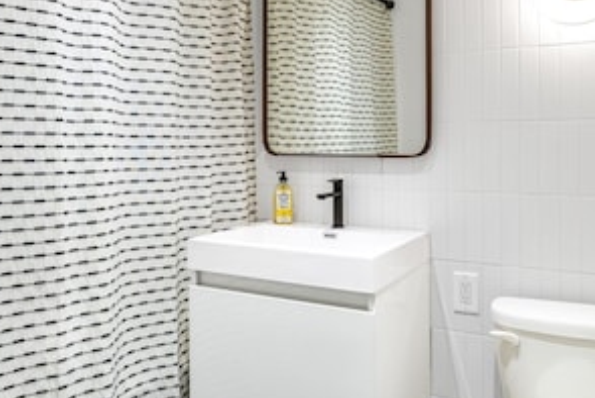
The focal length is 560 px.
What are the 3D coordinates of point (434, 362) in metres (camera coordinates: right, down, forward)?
(0.45, 0.53, 1.91)

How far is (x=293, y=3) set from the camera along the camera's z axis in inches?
82.1

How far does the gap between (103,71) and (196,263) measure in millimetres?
641

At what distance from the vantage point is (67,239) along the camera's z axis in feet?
4.81

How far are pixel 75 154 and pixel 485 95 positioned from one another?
4.09 ft

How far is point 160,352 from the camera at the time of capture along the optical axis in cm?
182

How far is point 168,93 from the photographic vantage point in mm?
1811

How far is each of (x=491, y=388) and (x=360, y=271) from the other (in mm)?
687

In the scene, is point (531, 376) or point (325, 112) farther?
point (325, 112)

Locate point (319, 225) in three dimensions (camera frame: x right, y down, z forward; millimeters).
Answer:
(82, 88, 2097)

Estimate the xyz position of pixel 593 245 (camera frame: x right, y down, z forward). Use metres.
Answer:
(0.86, 0.13, 1.66)

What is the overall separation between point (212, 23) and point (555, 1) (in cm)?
114

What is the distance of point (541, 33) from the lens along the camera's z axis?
1663mm

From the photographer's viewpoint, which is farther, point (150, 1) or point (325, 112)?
point (325, 112)

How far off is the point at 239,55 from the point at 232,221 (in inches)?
24.9

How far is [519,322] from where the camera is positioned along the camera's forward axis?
62.4 inches

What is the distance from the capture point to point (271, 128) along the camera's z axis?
2167 millimetres

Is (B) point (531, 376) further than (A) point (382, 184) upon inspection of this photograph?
No

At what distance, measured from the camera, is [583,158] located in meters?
1.65

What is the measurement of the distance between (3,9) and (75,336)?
2.77 feet

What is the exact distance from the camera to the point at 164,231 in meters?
1.81
